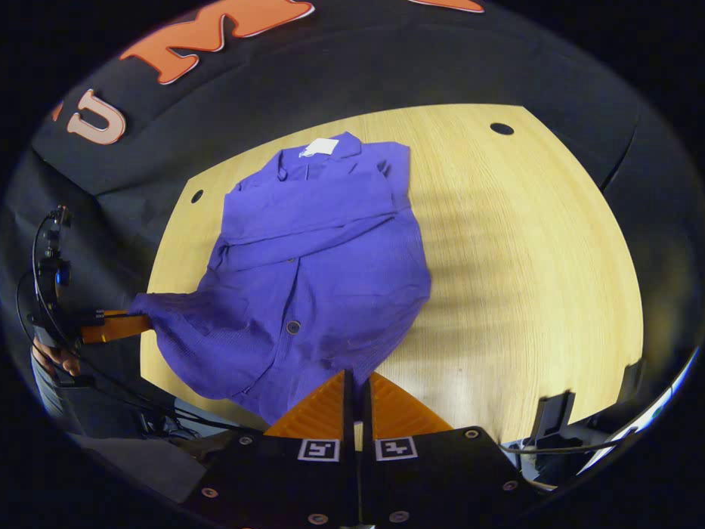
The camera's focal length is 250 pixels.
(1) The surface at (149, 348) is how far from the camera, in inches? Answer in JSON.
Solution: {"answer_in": 16.5}
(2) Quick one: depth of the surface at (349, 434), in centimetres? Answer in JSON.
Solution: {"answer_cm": 7.5}
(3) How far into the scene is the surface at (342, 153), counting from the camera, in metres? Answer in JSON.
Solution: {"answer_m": 0.453}
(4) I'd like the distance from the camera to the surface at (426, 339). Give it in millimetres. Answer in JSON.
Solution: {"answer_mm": 271}
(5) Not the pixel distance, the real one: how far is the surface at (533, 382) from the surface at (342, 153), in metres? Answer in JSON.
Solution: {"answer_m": 0.544}
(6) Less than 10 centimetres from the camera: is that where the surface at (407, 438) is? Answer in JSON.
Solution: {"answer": true}
